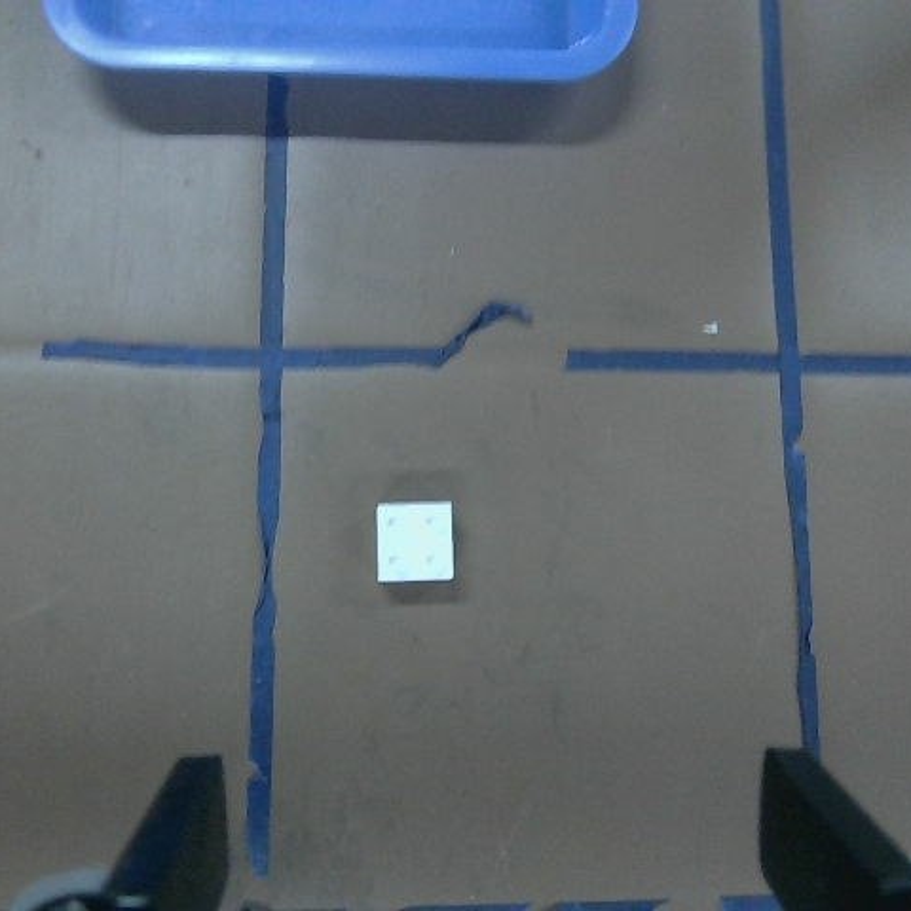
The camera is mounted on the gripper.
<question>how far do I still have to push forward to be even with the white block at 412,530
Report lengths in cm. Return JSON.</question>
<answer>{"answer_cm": 21.1}</answer>
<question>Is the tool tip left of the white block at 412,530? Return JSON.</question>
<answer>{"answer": false}</answer>
